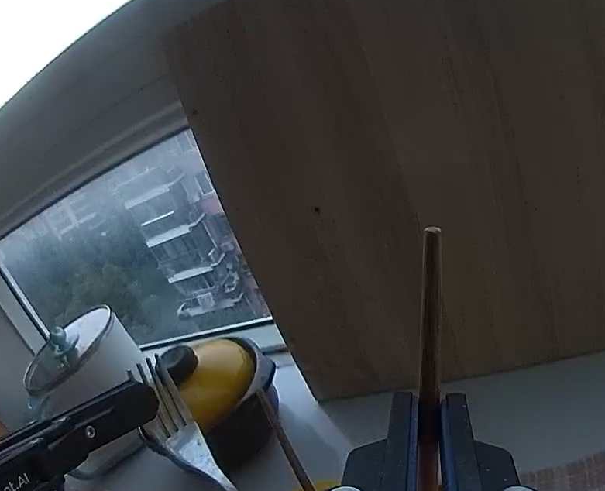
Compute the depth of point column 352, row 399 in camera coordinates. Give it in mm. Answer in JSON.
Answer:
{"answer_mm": 491}
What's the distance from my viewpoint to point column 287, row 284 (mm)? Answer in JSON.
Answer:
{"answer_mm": 459}
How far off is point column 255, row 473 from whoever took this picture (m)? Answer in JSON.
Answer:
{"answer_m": 0.455}
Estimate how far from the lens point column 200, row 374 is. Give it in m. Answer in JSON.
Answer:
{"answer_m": 0.475}
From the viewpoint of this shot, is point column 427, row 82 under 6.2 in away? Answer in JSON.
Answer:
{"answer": false}
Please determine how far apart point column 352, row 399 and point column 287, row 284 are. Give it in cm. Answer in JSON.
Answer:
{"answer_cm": 14.6}
